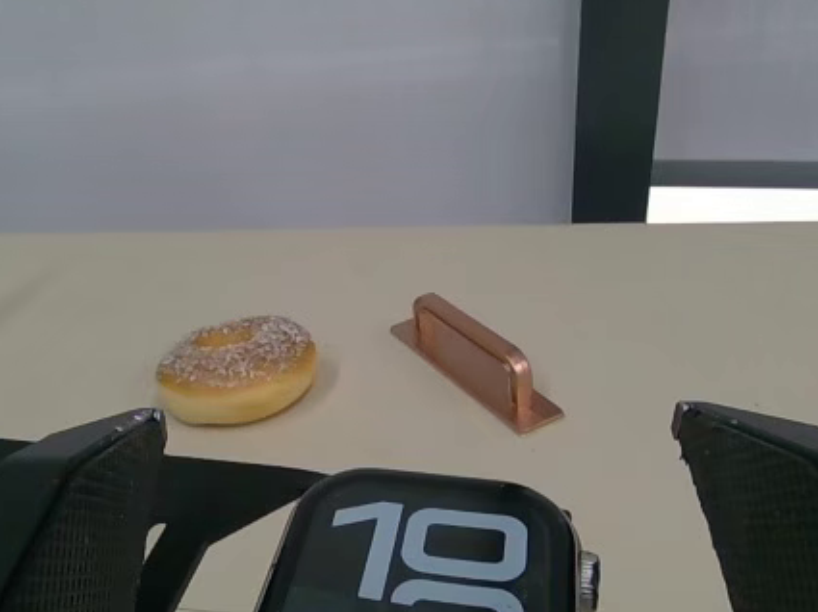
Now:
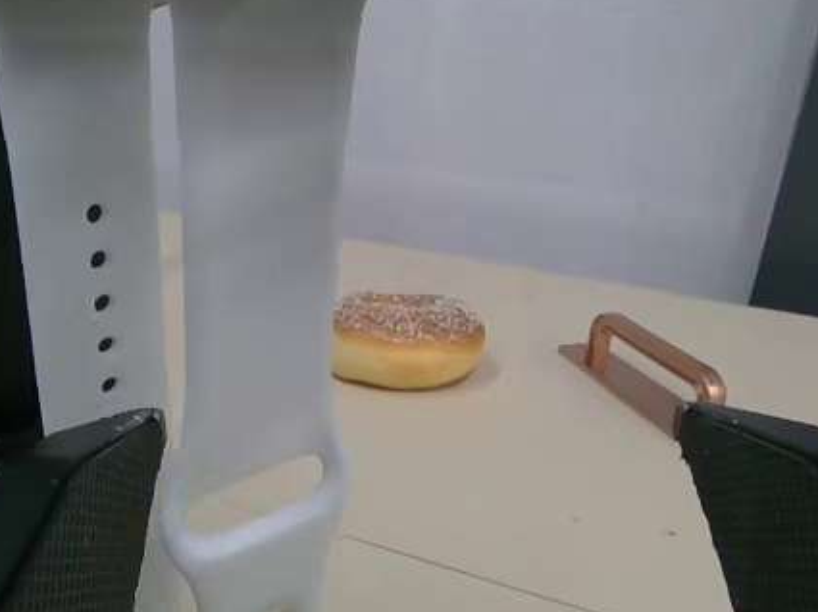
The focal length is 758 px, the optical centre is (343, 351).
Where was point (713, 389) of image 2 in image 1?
[518, 367]
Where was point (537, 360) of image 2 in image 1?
[374, 348]
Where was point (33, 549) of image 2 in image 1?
on the gripper
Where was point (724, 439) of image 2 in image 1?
on the gripper
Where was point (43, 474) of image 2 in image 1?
on the gripper
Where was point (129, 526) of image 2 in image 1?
on the gripper
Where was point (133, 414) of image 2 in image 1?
on the gripper
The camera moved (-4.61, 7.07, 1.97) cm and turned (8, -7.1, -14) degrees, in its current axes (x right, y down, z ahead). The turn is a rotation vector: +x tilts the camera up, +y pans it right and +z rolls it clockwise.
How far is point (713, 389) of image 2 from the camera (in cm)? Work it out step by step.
Same point in image 1: (518, 367)
Lens distortion: small
Corrected for the turn = (518, 367) rotated by (-8, 7.1, 14) degrees = (601, 532)
Disparity in y = 532 − 389 = 143 px
Pixels from centre = 532 − 351 = 181 px
Depth = (focal length × move down − pixels from centre × move ahead) / disparity = (758 × 7.07 − 181 × 1.97) / 143 = (5359.06 − 356.57) / 143 = 5002.49 / 143 = 35.0 cm
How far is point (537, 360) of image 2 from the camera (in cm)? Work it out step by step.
Same point in image 1: (374, 348)
Lens distortion: small
Corrected for the turn = (374, 348) rotated by (-8, 7.1, 14) degrees = (456, 474)
Disparity in y = 474 − 360 = 114 px
Pixels from centre = 474 − 351 = 123 px
Depth = (focal length × move down − pixels from centre × move ahead) / disparity = (758 × 7.07 − 123 × 1.97) / 114 = (5359.06 − 242.31) / 114 = 5116.75 / 114 = 44.9 cm
